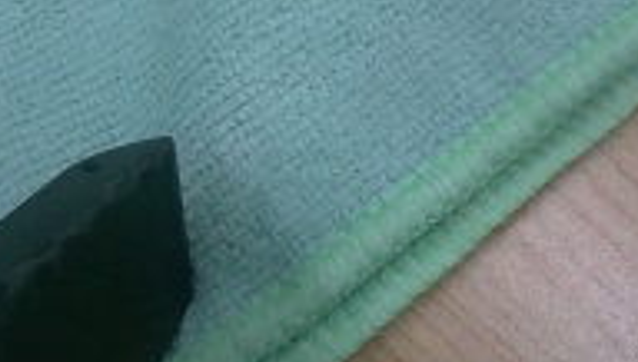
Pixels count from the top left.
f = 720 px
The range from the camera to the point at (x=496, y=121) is 102mm.
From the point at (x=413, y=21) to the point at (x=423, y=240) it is 34mm.
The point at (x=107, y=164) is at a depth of 83mm.
